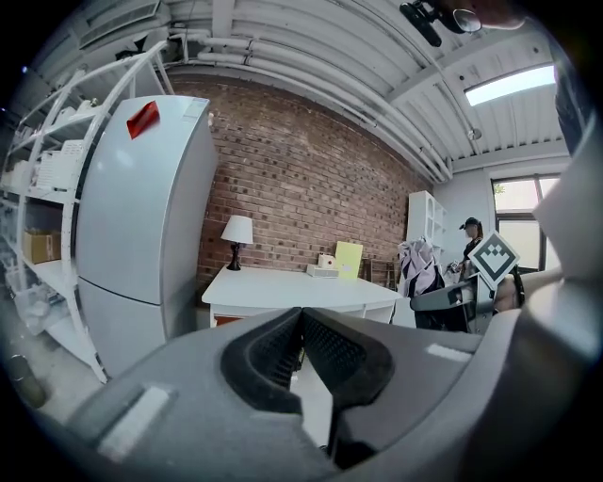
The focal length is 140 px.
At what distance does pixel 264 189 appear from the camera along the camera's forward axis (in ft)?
3.601

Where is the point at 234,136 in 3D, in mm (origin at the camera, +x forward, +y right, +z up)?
(979, -577, 872)

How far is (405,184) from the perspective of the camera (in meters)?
1.848

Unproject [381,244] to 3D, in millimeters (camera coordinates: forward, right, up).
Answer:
(1620, 962, -53)

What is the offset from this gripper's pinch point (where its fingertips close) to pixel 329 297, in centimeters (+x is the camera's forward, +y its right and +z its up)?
(64.3, 14.0, -26.4)

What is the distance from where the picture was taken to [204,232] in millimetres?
946

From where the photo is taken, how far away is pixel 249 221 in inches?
36.29

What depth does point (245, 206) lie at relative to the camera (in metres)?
1.050

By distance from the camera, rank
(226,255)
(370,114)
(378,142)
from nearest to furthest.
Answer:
(226,255), (370,114), (378,142)

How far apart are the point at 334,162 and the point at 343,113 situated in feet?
2.538

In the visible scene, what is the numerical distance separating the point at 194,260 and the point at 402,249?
42.21 inches

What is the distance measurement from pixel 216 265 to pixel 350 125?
2074 mm

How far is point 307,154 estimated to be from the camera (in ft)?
4.024

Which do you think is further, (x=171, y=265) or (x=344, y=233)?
(x=344, y=233)

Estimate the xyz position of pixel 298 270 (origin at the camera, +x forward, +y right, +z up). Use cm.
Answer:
(122.7, -3.9, -26.9)

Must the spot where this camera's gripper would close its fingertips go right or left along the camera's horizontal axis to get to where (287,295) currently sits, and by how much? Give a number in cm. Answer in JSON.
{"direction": "left", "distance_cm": 8.2}

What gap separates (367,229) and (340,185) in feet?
1.888

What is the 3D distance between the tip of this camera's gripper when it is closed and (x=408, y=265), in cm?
21.8

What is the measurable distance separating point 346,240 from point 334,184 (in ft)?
1.906

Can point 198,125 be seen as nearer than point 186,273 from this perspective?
Yes

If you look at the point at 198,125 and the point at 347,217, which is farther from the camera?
the point at 347,217

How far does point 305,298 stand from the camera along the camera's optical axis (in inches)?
26.94

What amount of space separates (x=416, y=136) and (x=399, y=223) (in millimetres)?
1234

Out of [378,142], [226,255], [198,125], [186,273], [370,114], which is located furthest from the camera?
[378,142]

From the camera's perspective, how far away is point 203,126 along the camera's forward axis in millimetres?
462

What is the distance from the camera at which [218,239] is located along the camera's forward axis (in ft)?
3.227

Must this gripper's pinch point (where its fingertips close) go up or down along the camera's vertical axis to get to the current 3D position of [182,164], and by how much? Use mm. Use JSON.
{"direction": "up", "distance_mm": 346}
